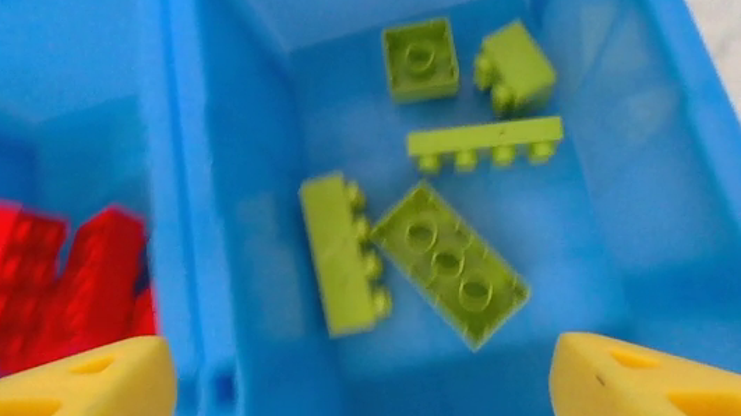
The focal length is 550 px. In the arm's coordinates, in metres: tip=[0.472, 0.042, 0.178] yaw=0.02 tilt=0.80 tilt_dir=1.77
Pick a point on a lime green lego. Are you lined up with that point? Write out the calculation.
Lime green lego: pixel (475, 288)
Spot straight below the gripper: (427, 347)
Gap right in the image ≈ 0.022 m
Gap up in the image ≈ 0.024 m
Image right, in the arm's axes = (cos(yaw), sin(yaw)) = (cos(0.02), sin(0.02)) = (1.000, 0.020)
Image up, in the arm's axes = (-sin(yaw), cos(yaw)) = (-0.020, 1.000)
Move = gap right × image right + gap up × image up = 0.022 × (1.000, 0.020) + 0.024 × (-0.020, 1.000) = (0.022, 0.024) m
Goal = tip + move = (0.472, 0.042) + (0.022, 0.024) = (0.494, 0.066) m
Length of the move = √(0.022² + 0.024²) = 0.033 m
Lined up (within 0.02 m)? 0.033 ≥ 0.02, so no
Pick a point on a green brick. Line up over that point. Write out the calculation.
Green brick: pixel (496, 141)
Spot straight below the gripper: (427, 347)
Gap right in the image ≈ 0.035 m
Gap up in the image ≈ 0.082 m
Image right, in the arm's axes = (cos(yaw), sin(yaw)) = (cos(0.02), sin(0.02)) = (1.000, 0.020)
Image up, in the arm's axes = (-sin(yaw), cos(yaw)) = (-0.020, 1.000)
Move = gap right × image right + gap up × image up = 0.035 × (1.000, 0.020) + 0.082 × (-0.020, 1.000) = (0.033, 0.083) m
Goal = tip + move = (0.472, 0.042) + (0.033, 0.083) = (0.505, 0.125) m
Length of the move = √(0.033² + 0.083²) = 0.089 m
Already lined up (within 0.02 m)? 0.089 ≥ 0.02, so no
